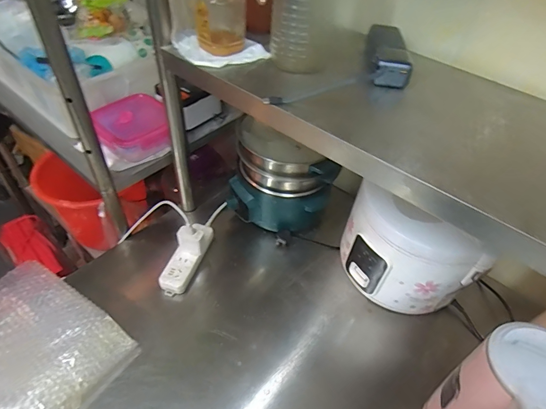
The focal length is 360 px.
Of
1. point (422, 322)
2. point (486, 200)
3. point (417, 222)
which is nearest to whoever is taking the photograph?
point (486, 200)

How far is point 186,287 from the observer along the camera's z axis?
2.464ft

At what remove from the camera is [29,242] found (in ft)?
4.378

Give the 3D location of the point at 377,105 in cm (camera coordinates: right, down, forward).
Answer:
(15.6, -14.6, 53.6)

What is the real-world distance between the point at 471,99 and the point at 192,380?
2.104 feet

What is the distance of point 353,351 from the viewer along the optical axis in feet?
2.445

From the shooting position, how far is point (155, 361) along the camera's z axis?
65.9 cm

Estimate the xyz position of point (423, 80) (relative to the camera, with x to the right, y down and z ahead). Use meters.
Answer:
(0.236, -0.193, 0.562)

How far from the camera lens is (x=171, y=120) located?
0.728 metres

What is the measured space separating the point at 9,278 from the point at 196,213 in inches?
15.33

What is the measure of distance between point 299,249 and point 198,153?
42.5cm

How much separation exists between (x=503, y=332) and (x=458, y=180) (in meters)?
0.192

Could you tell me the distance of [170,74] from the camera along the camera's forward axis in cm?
65.4

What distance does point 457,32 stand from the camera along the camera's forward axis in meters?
0.628

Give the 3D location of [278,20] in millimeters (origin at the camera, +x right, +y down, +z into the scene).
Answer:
(10, -275, 546)

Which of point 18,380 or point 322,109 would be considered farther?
point 18,380

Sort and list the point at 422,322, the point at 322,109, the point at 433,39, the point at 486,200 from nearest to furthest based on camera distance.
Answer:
the point at 486,200
the point at 322,109
the point at 433,39
the point at 422,322

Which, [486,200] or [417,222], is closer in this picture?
[486,200]

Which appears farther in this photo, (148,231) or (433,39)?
(148,231)

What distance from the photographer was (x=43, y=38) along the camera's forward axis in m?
0.506

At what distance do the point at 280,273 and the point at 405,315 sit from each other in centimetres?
29.6

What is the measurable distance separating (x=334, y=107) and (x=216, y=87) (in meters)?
0.244

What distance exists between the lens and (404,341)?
2.384 ft
